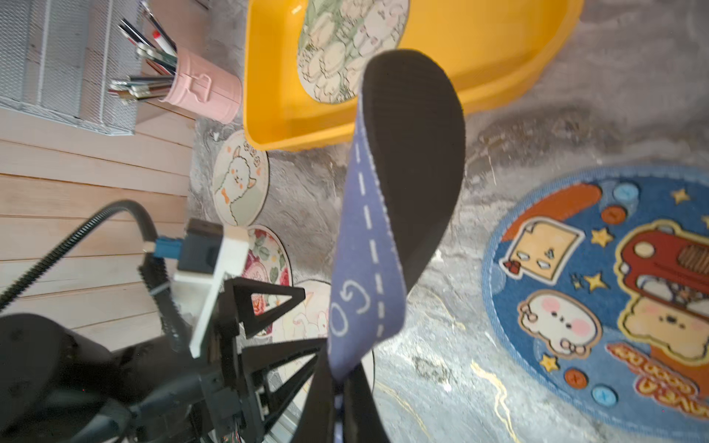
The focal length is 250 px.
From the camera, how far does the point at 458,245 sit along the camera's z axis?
253 mm

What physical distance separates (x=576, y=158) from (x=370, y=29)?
25.2 cm

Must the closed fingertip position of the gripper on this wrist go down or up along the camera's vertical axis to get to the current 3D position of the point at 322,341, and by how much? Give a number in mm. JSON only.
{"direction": "down", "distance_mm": 46}

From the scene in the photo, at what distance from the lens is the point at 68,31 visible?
0.424m

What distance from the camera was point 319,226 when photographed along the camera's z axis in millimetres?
360

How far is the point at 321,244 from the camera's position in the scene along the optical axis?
35.6 cm

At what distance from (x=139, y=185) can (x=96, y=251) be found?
0.149 metres

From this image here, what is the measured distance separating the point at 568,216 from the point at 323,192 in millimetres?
265

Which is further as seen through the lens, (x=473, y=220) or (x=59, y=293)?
(x=59, y=293)

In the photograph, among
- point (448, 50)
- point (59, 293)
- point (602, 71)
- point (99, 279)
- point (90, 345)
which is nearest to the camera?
point (90, 345)

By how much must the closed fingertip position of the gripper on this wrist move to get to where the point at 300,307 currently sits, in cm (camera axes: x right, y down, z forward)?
(-6.4, 7.4, 27.9)

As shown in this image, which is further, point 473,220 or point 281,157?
point 281,157

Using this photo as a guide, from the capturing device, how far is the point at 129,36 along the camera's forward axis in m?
0.382

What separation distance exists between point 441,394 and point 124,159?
686mm

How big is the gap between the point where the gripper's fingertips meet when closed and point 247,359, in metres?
0.126

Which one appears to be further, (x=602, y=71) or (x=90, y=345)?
(x=602, y=71)

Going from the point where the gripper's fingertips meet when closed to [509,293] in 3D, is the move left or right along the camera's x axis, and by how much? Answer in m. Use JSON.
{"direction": "right", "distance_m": 0.153}

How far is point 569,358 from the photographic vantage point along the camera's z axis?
7.95 inches

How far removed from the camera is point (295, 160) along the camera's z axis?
393 millimetres

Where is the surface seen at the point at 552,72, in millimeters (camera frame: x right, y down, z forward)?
(183, -118, 214)

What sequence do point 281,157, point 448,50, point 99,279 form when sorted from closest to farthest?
point 448,50, point 281,157, point 99,279

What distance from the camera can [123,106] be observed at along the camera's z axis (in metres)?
0.421

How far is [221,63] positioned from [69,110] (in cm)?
27.5

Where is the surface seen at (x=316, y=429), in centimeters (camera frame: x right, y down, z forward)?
(-0.6, 4.7, 5.9)

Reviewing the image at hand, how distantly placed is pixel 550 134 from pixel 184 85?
501 millimetres

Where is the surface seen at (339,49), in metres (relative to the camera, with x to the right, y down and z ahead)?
(-0.003, -0.211, 0.330)

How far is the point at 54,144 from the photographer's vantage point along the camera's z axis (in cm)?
44.5
